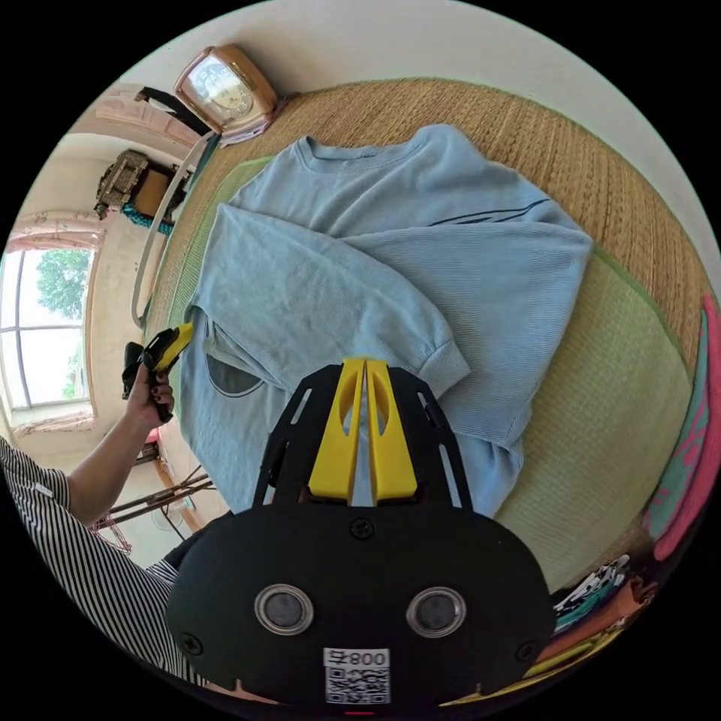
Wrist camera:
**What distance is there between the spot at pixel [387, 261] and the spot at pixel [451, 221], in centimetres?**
8.6 centimetres.

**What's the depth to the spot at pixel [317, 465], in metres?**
0.065 metres.

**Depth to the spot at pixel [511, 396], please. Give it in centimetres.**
17.7 centimetres.

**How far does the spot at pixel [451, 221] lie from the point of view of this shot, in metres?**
0.184 metres.

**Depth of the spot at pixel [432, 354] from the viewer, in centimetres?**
19.7 centimetres.

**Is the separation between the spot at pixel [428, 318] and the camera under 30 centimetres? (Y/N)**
Y.

